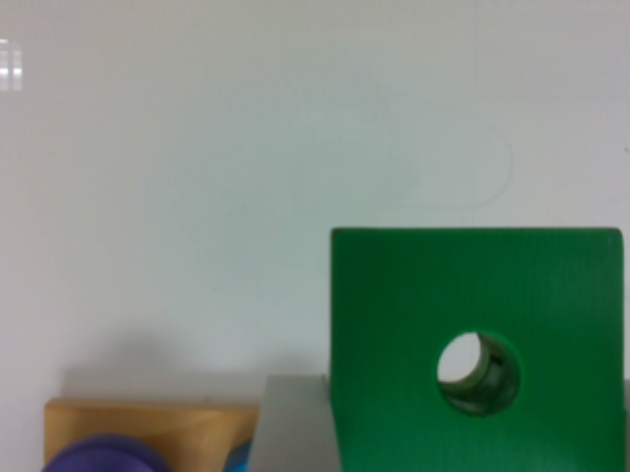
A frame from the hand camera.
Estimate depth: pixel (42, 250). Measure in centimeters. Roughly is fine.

37 centimeters

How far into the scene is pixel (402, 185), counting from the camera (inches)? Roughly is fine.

14 inches

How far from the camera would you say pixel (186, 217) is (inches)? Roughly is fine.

14 inches

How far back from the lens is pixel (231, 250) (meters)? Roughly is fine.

0.37 meters

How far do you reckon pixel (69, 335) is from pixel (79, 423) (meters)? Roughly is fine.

0.05 meters

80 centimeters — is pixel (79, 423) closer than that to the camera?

yep

